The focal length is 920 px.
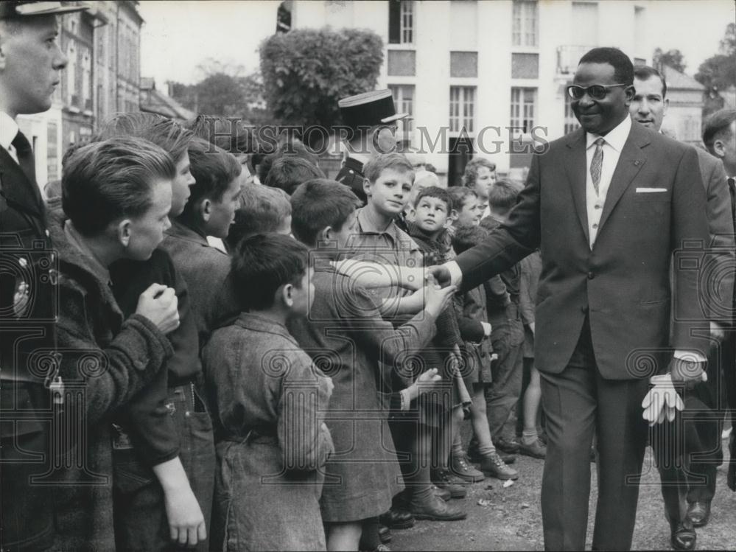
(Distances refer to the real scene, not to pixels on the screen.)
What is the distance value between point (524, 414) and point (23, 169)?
4.91 metres

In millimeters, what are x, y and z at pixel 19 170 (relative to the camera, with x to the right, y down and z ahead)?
(-993, -300, 2627)

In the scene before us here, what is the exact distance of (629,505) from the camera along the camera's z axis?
13.0 feet

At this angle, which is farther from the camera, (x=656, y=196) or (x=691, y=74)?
(x=691, y=74)

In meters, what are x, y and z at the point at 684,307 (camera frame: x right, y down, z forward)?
(1.34, 0.13, 3.92)

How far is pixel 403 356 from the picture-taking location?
4066mm

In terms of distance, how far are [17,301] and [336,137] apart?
76.3ft

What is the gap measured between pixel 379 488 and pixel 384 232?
60.6 inches

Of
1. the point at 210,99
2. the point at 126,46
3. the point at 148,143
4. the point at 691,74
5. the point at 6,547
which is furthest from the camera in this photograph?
the point at 210,99

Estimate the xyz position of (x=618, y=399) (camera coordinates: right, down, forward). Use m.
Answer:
(1.07, 0.52, 3.92)

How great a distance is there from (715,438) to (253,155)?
3345mm

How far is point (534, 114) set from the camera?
3061cm

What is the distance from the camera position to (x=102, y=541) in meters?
2.81

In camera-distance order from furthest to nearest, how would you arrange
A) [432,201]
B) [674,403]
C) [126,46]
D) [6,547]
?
[126,46]
[432,201]
[674,403]
[6,547]

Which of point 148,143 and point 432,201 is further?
point 432,201

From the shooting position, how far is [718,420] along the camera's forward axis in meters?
5.29

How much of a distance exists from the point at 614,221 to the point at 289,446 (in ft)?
5.59

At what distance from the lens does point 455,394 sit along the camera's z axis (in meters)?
5.62

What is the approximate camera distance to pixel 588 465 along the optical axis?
12.8ft

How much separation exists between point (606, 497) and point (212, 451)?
5.78ft

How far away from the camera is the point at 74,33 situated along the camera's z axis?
87.3 ft

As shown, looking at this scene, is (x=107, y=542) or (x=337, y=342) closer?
(x=107, y=542)

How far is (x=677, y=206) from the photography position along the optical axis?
12.8 feet
